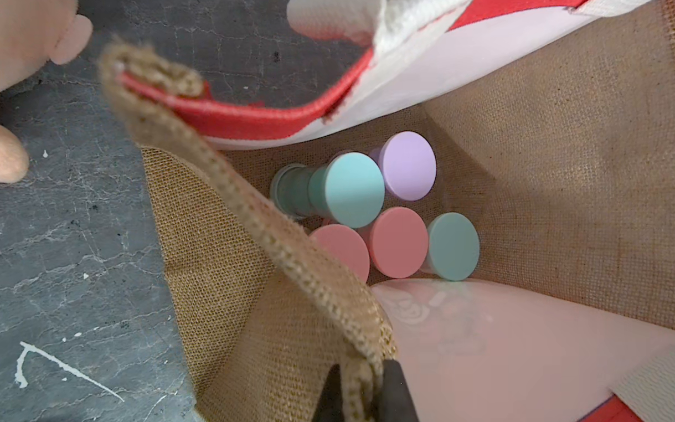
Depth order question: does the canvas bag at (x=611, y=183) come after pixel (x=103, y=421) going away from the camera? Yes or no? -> no
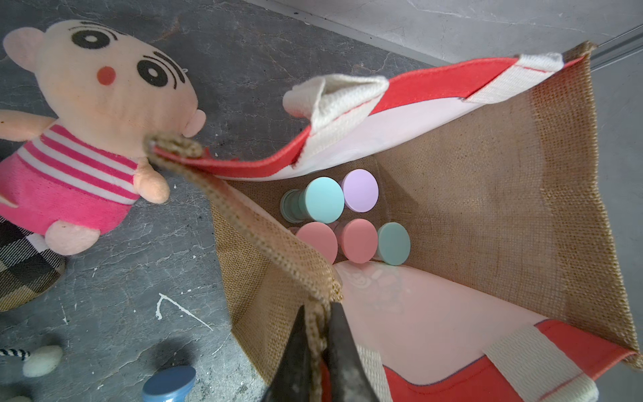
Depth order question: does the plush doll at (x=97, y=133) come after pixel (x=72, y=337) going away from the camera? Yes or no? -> no
